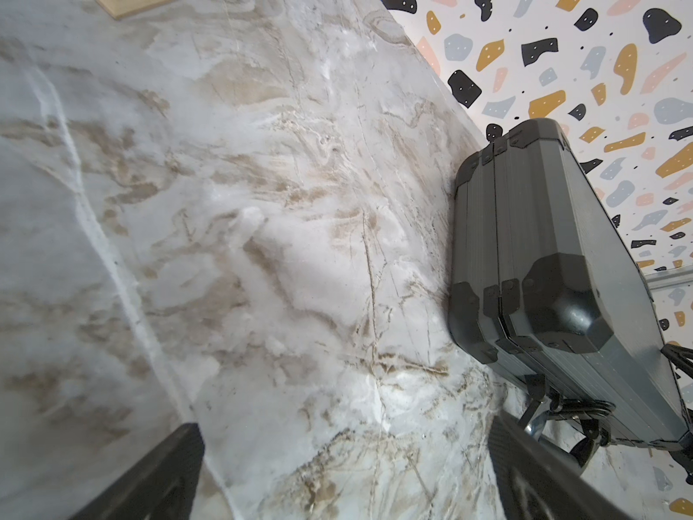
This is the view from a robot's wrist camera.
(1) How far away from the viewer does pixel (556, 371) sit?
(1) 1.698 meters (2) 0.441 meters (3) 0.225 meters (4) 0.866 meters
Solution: (3)
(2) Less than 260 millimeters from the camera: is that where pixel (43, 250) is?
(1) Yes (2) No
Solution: (1)
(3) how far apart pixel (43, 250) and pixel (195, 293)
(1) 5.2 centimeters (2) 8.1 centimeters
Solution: (1)
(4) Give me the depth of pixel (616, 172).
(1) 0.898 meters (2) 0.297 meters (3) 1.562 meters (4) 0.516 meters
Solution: (4)
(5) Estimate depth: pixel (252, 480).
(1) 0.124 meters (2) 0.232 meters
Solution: (1)
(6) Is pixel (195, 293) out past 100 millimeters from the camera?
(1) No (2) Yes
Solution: (2)
